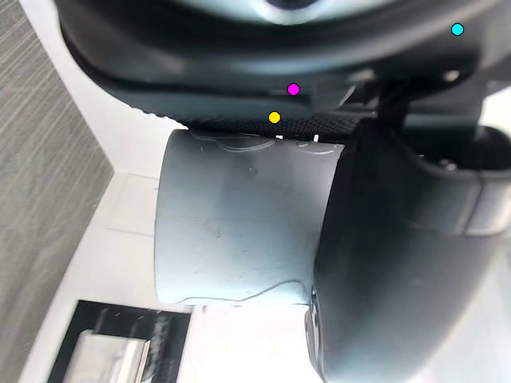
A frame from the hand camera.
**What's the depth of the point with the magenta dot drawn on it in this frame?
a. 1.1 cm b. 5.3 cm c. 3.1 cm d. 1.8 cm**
b

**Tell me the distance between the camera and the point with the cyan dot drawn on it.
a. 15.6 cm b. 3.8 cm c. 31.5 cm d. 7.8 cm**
b

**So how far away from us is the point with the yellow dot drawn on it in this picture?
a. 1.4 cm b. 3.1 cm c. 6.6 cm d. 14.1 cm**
c

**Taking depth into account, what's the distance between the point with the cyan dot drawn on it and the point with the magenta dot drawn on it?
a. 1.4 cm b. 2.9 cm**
b

